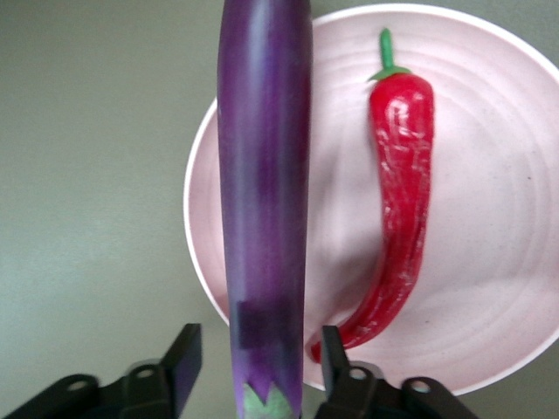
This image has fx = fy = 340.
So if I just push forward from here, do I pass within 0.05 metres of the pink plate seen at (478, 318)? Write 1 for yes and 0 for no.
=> 0
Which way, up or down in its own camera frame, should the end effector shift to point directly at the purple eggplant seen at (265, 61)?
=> up
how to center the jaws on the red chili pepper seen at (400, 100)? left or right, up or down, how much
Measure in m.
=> right 0.061 metres / up 0.112 metres
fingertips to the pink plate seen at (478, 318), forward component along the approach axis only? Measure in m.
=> approximately 0.010 metres
